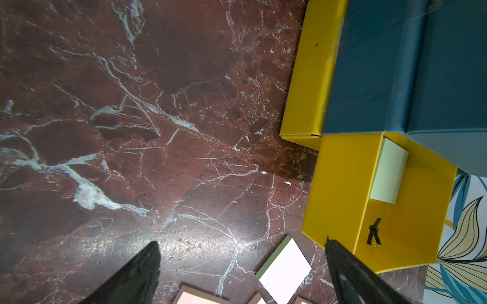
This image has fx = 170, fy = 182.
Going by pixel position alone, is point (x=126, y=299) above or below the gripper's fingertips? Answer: In the camera image, point (x=126, y=299) is below the gripper's fingertips.
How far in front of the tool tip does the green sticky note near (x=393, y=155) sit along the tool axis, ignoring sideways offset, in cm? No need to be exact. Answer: It's 15cm.
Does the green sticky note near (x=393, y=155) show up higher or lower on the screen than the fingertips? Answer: The green sticky note near (x=393, y=155) is higher in the picture.
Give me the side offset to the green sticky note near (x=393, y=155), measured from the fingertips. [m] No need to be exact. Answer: It comes to 0.21m right.
